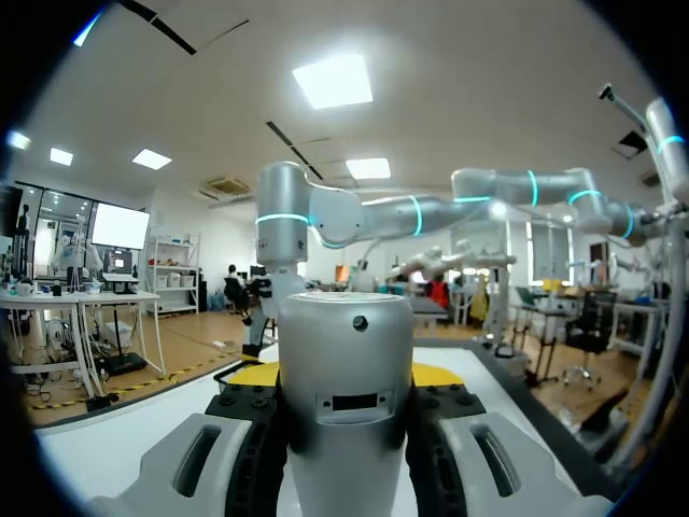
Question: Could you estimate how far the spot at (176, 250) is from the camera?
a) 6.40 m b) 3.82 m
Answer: b

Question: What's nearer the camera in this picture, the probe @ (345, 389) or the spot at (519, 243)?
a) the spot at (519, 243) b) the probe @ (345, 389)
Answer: b

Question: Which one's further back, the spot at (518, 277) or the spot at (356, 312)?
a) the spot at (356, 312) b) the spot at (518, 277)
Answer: b

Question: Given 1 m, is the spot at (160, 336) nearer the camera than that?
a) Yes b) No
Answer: b

